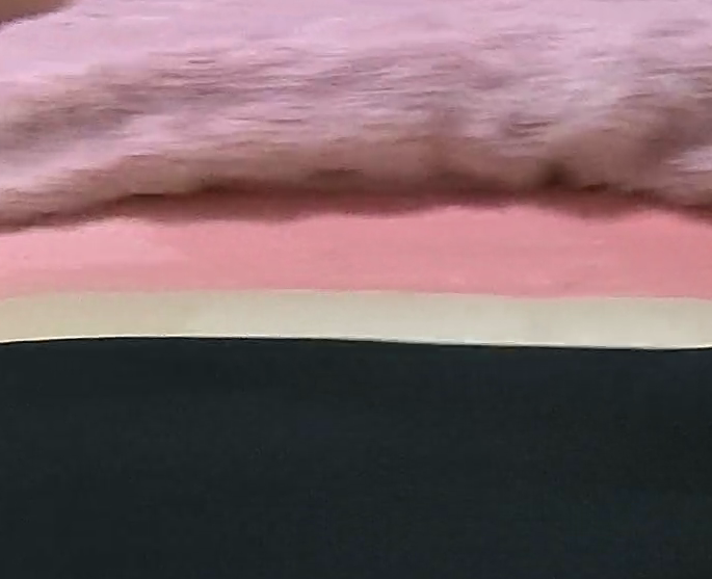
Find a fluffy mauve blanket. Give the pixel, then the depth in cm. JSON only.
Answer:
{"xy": [428, 76], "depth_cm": 43.3}

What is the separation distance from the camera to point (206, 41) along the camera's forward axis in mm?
500

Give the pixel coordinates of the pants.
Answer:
[376, 471]

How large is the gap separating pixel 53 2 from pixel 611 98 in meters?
1.85

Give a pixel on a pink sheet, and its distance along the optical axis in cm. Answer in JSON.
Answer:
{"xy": [324, 253], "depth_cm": 42.6}

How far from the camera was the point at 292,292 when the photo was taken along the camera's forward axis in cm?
40.3

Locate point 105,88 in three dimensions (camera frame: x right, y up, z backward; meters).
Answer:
(-0.168, 0.134, -0.485)

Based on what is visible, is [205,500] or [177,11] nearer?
[205,500]

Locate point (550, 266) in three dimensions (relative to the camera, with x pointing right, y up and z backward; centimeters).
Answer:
(9.8, 1.3, -39.0)

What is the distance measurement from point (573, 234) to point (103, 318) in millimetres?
256

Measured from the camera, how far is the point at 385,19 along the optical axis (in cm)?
50.6

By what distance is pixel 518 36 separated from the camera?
0.45m

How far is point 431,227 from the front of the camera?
43.1 cm

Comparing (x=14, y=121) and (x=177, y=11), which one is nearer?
(x=14, y=121)

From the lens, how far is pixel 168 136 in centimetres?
46.5

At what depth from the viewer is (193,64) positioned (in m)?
0.47

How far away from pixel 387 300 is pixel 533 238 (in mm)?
89

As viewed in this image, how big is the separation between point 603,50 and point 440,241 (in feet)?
0.48

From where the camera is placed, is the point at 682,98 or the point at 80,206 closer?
the point at 682,98

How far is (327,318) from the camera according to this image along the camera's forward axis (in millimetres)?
376
